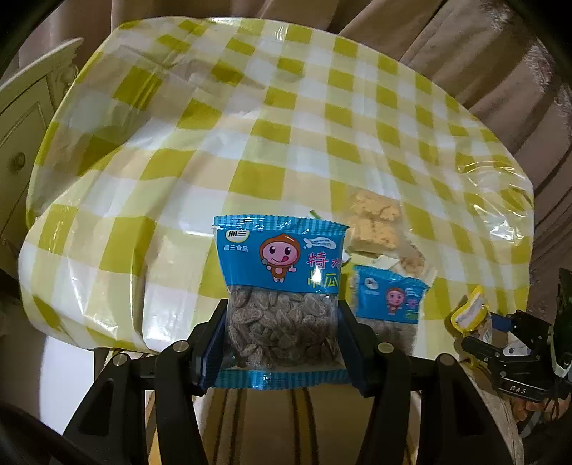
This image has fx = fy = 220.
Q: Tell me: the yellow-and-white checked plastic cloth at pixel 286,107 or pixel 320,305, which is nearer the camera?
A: The nearer one is pixel 320,305.
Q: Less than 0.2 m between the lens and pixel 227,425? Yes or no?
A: Yes.
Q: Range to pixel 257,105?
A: The depth is 31.5 cm.
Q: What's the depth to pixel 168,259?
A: Roughly 16.9 cm from the viewpoint.
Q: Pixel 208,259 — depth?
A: Close to 17.8 cm.
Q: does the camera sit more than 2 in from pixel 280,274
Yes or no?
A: Yes.
